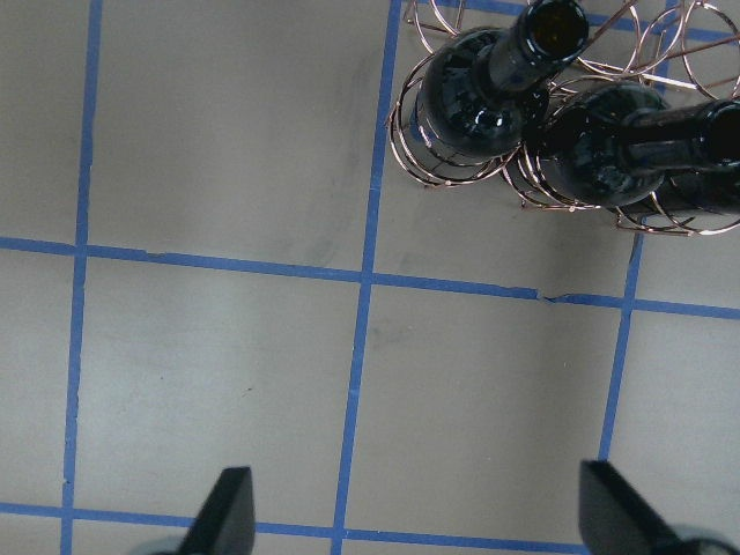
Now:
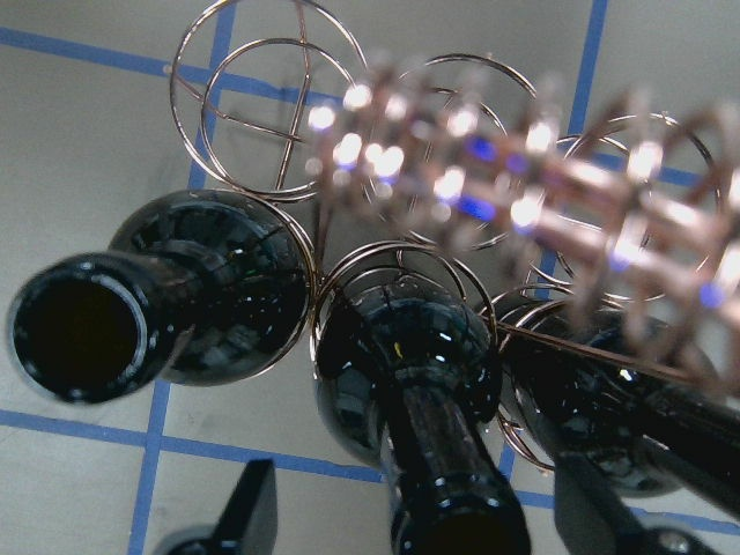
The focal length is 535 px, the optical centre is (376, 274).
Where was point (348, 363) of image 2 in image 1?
[582, 133]
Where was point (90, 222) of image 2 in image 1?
[312, 112]
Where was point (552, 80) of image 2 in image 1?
out of view
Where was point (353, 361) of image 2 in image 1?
[585, 131]
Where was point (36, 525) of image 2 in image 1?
[283, 348]
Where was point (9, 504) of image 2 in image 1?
[263, 333]
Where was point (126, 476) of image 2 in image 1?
[348, 306]
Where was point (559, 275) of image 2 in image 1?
hidden
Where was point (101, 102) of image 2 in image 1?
[314, 19]
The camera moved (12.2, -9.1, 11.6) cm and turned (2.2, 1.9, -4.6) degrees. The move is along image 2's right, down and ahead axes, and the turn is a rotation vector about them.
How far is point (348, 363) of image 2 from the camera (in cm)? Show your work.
Match in image 1: (582, 133)
Lens distortion: small
Corrected for the turn = (582, 133) rotated by (-2.2, -1.9, 4.6) degrees = (570, 172)
Disparity in x = 570 - 348 = 222 px
Pixels from centre = 570 - 376 = 194 px
Depth = (focal length · move right - pixels from centre · move ahead) / disparity = (535 · 12.2 - 194 · 11.6) / 222 = (6527 - 2250.4) / 222 = 4276.6 / 222 = 19.3 cm
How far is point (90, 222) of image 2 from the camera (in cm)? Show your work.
Match in image 1: (312, 112)
Lens distortion: small
Corrected for the turn = (312, 112) rotated by (-2.2, -1.9, 4.6) degrees = (307, 128)
Disparity in x = 307 - 90 = 217 px
Pixels from centre = 307 - 376 = -69 px
Depth = (focal length · move right - pixels from centre · move ahead) / disparity = (535 · 12.2 - (-69) · 11.6) / 217 = (6527 - (-800.4)) / 217 = 7327.4 / 217 = 33.8 cm
